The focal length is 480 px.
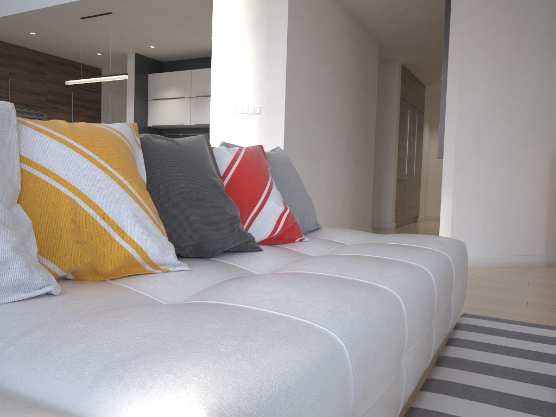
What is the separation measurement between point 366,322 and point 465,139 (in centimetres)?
336

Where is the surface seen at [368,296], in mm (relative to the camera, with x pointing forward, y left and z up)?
(1107, -209, -203)

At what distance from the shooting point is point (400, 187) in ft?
24.9

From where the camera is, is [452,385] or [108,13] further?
[108,13]

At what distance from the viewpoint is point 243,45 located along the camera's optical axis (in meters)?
4.12

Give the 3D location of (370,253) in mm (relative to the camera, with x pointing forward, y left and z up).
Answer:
(1713, -327, -161)

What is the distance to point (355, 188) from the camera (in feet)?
18.5

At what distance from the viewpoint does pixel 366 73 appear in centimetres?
578

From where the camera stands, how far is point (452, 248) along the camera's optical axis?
209cm

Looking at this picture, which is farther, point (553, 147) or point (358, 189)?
point (358, 189)

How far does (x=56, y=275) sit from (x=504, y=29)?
412 cm

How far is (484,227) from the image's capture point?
160 inches

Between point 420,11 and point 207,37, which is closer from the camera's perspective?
point 420,11

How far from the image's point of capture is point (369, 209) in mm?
6171

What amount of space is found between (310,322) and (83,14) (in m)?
5.67

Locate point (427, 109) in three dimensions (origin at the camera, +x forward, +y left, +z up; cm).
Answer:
(902, -279, 185)

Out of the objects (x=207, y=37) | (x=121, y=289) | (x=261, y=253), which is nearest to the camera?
(x=121, y=289)

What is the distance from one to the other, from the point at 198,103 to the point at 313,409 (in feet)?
21.6

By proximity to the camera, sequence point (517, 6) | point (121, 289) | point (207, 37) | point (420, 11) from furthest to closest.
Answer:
point (207, 37)
point (420, 11)
point (517, 6)
point (121, 289)

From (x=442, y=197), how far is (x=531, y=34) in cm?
158

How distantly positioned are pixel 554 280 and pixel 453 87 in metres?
1.69

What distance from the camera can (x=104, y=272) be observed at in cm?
111

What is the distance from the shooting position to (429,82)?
851cm
